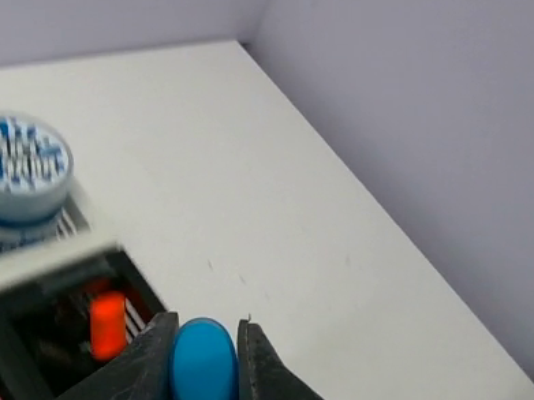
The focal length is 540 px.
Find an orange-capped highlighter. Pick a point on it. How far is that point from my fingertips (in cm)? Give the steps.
Where the fingertips would meet: pixel (207, 334), depth ≈ 14.9 cm
Orange-capped highlighter: pixel (109, 306), depth ≈ 32.9 cm
Ahead = object depth - fingertip depth = 32.9 - 14.9 = 18.0 cm
Right of the fingertips ≈ -6.7 cm
Down from the fingertips ≈ 0.3 cm
Distance = sqrt(ahead^2 + right^2 + down^2) = sqrt(18.0^2 + (-6.7)^2 + 0.3^2) = 19.2 cm
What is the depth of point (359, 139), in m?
0.742
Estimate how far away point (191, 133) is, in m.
0.630
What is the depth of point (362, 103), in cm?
72.0
